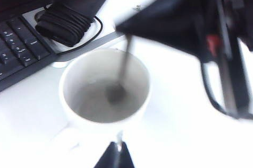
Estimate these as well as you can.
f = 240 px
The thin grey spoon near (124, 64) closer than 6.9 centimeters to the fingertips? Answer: no
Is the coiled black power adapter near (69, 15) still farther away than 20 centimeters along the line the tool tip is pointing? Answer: yes
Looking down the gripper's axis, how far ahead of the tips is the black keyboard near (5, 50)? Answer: about 0.235 meters
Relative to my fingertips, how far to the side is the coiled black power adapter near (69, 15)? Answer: left: 0.111 meters
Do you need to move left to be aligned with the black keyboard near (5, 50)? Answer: yes
